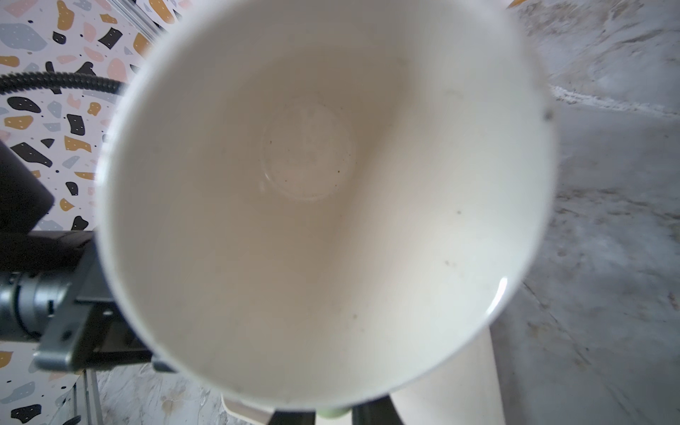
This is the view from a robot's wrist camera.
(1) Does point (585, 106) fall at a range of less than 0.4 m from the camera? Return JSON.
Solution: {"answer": true}
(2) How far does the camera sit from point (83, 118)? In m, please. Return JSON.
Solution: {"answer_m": 0.565}
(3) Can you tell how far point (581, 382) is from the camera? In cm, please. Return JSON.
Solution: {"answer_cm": 13.1}
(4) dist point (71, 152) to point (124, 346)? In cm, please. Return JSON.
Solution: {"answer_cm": 73.3}
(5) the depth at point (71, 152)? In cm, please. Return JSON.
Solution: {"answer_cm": 55.3}
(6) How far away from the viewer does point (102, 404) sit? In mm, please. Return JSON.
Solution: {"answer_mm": 428}
